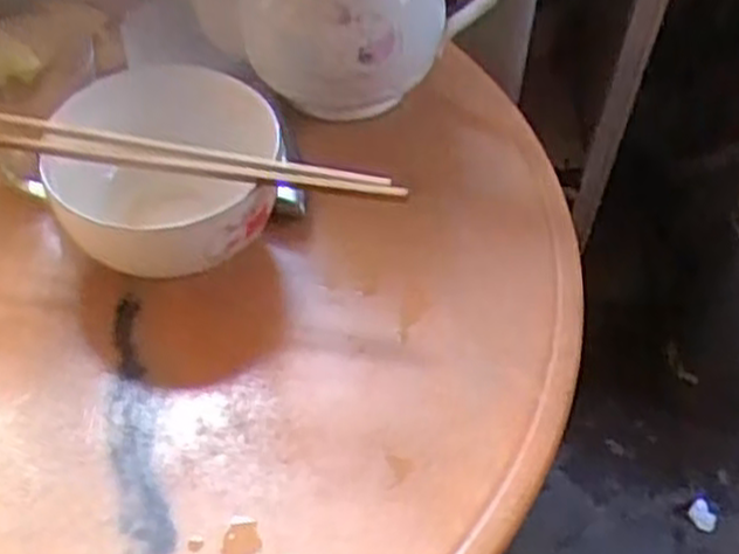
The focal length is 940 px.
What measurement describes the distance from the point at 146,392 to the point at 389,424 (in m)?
0.122

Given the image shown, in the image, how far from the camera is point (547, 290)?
50.2 centimetres

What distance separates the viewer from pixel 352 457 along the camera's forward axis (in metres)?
0.453

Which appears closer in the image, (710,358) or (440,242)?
(440,242)

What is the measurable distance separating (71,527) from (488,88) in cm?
37.1

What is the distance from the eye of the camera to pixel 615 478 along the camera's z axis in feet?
3.327

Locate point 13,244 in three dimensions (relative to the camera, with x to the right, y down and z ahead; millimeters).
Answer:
(-190, -17, 498)

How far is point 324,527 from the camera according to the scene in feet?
1.413

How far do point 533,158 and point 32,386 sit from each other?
315 millimetres

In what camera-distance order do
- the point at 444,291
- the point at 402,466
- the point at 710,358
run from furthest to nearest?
the point at 710,358 → the point at 444,291 → the point at 402,466

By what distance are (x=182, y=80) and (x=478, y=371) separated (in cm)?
22.4

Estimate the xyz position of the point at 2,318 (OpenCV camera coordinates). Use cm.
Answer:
(-19.0, 2.2, 48.5)

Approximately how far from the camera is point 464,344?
1.615 ft

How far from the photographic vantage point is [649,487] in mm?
1021

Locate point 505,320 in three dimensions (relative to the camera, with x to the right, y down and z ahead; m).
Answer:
(0.073, 0.023, 0.498)

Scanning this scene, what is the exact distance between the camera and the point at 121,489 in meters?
0.435

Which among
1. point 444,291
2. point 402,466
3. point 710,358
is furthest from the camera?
point 710,358

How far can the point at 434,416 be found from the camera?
46.9 cm

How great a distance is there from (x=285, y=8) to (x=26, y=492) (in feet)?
0.953

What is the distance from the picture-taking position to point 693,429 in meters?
1.065

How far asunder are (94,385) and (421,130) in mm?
239

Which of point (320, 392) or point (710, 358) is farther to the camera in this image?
point (710, 358)

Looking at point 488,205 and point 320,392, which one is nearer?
point 320,392
